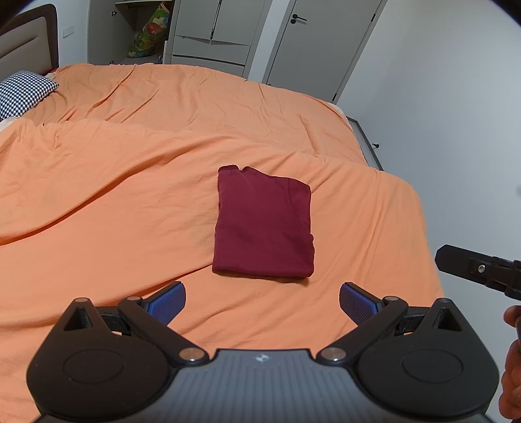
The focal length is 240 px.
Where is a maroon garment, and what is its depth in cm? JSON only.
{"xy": [263, 225], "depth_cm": 49.5}
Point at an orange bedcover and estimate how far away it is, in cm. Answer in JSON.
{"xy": [114, 195], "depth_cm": 44.6}
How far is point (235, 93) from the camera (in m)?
1.091
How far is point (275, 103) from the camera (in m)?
1.129
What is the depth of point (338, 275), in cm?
50.9
